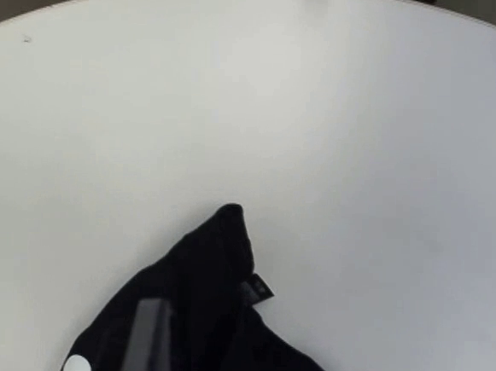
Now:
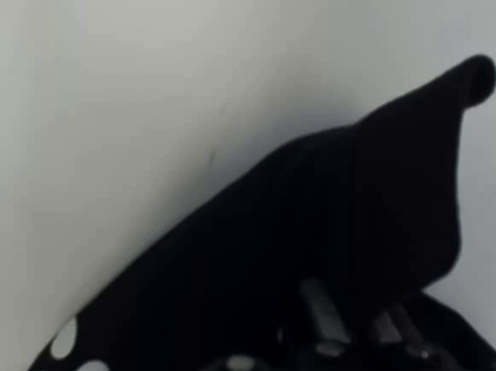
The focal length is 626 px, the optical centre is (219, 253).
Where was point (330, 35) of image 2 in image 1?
[263, 209]
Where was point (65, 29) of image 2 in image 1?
[129, 200]
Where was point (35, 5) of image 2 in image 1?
[115, 188]
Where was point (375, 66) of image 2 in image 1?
[286, 225]
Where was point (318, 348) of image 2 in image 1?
on the gripper
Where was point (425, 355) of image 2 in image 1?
on the gripper
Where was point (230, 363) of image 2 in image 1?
on the gripper
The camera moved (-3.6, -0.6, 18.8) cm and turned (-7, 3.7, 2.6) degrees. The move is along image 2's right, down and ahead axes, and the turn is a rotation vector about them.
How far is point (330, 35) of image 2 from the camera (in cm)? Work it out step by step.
In image 1: (263, 209)
Lens distortion: small
Without the rotation = (263, 209) rotated by (7, -3.7, -2.6) degrees = (219, 130)
Shift in x = 219 - 330 = -111 px
Pixels from centre = 219 - 219 = 0 px
Depth = (focal length * move right - pixels from centre * move ahead) / shift = (626 * (-3.6) - 0 * 18.8) / (-111) = (-2253.6 - 0) / (-111) = -2253.6 / (-111) = 20.3 cm
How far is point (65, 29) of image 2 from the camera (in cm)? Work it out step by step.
In image 1: (129, 200)
Lens distortion: small
Without the rotation = (129, 200) rotated by (7, -3.7, -2.6) degrees = (81, 126)
Shift in y = 126 - 29 = 97 px
Pixels from centre = 126 - 253 = -127 px
Depth = (focal length * move down - pixels from centre * move ahead) / shift = (626 * (-0.6) - (-127) * 18.8) / 97 = (-375.6 - (-2387.6)) / 97 = 2012 / 97 = 20.7 cm
